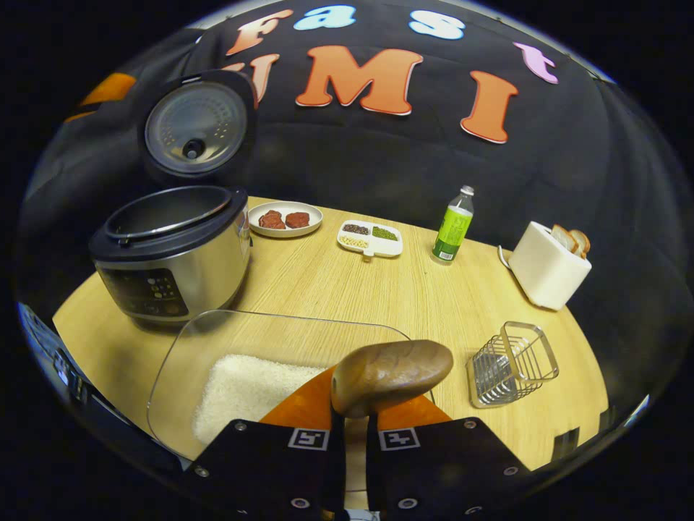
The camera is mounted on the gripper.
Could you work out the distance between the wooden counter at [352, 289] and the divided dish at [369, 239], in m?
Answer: 0.196 metres.
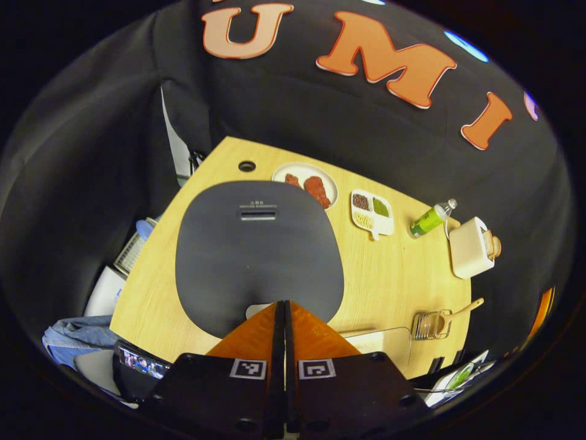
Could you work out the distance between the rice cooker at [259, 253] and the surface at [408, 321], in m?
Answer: 0.475 metres.
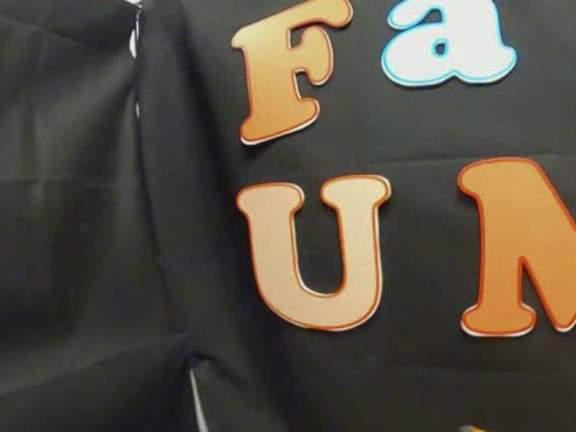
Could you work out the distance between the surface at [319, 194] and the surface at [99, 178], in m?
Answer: 0.488 metres.
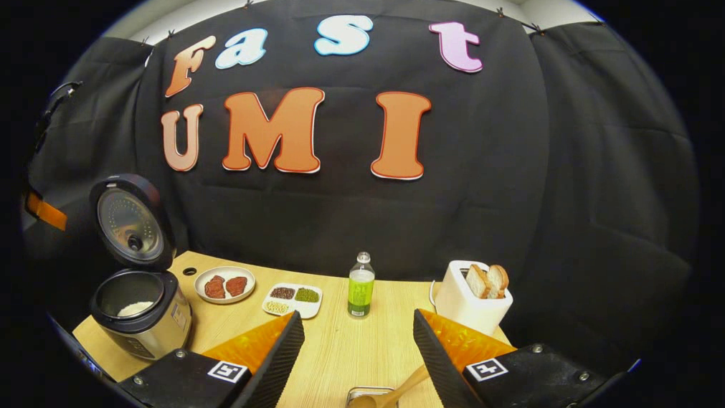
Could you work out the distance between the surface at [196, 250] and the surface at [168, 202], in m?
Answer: 0.281 metres.
